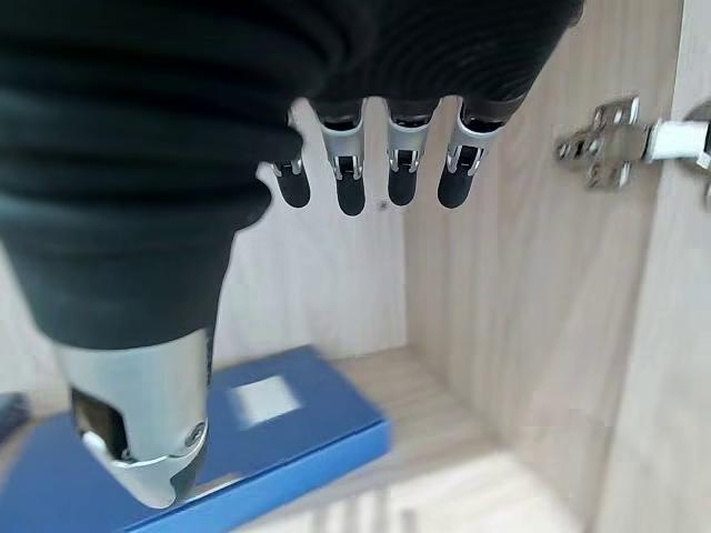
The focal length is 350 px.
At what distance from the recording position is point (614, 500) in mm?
259

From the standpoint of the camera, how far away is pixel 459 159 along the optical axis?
147 mm

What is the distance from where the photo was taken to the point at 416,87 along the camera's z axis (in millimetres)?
77

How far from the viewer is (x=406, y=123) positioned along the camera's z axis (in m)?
0.140

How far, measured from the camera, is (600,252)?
251 mm

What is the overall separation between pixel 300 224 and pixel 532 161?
27.6cm

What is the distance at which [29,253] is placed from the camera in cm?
5.2

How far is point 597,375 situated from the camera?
0.265 meters

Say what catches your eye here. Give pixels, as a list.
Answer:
- metal hinge (606, 140)
- folder (267, 428)

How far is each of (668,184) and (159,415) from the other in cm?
28.3

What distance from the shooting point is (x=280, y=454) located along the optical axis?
0.973 feet

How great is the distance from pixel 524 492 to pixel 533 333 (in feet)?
0.421

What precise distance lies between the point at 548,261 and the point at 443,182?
0.593ft

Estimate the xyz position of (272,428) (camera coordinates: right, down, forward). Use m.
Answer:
(-0.063, 0.137, 0.331)

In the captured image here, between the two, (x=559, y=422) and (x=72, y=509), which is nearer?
(x=72, y=509)

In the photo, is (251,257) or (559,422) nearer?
(559,422)

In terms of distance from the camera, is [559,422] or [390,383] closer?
[559,422]

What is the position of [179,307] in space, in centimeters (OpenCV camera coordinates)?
(-2.8, 0.4, 6.2)
